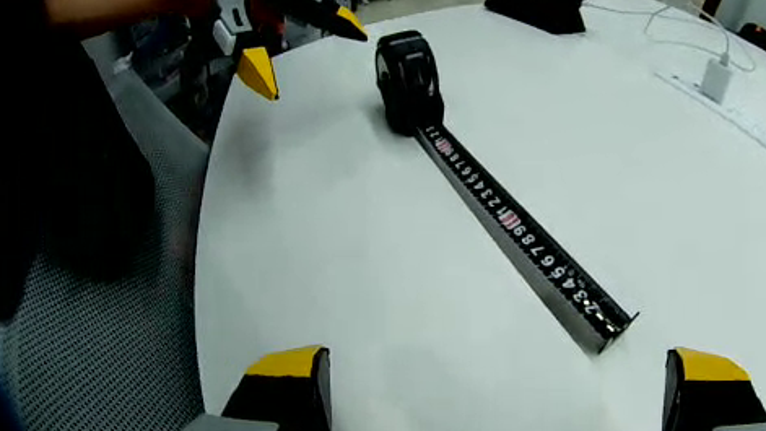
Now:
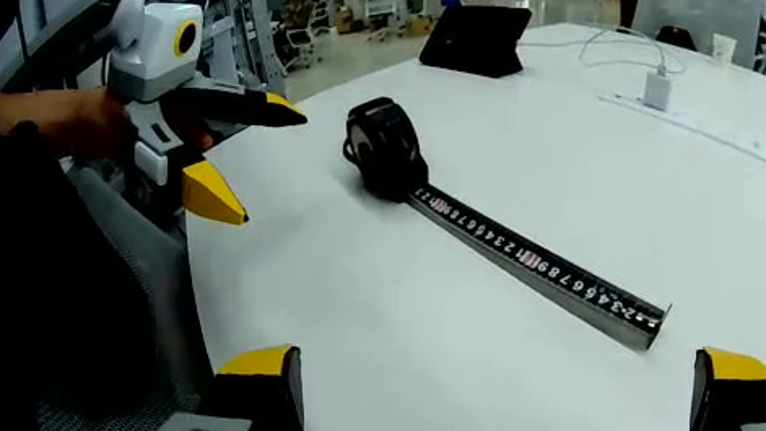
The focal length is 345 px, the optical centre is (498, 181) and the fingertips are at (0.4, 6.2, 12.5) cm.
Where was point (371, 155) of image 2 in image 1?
[389, 84]
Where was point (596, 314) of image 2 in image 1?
[555, 297]
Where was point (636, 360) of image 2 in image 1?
[585, 362]
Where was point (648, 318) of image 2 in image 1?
[609, 320]
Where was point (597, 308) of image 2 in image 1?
[558, 291]
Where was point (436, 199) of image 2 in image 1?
[443, 139]
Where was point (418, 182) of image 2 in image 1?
[431, 120]
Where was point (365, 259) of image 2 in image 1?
[362, 183]
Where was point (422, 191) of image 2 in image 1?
[432, 128]
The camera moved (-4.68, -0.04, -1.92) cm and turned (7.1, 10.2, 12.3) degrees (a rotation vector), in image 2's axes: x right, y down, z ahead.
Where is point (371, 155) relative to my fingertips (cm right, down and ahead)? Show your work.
Match in image 1: (389, 84)
Lens distortion: small
Without the rotation = (389, 84) rotated by (-7.1, -10.2, -12.3) degrees = (305, 156)
Shift in x = 305 − 371 = -66 px
Pixels from centre = 305 − 498 = -193 px
Depth = (focal length × move right − pixels from centre × move ahead) ÷ shift = (345 × (-4.68) − (-193) × (-1.92)) ÷ (-66) = (-1614.6 − 370.56) ÷ (-66) = -1985.16 ÷ (-66) = 30.1 cm
Right of the camera ≈ -11.6 cm
Down from the camera ≈ -2.4 cm
Offset = (right, down, depth) − fingertips = (-11.6, -2.4, 30.1) − (0.4, 6.2, 12.5) = (-12.0, -8.6, 17.6) cm
Would the fingertips close on that exact spot? no
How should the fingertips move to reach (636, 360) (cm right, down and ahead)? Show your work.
Match in image 1: (585, 362)
Lens distortion: too large to triangulate
Depth by eye ≈ 17.9 cm
Right of the camera ≈ 8.5 cm
Down from the camera ≈ 10.9 cm
Offset = (right, down, depth) − fingertips = (8.5, 10.9, 17.9) − (0.4, 6.2, 12.5) = (8.1, 4.7, 5.4) cm
Would the fingertips close on that exact spot? no
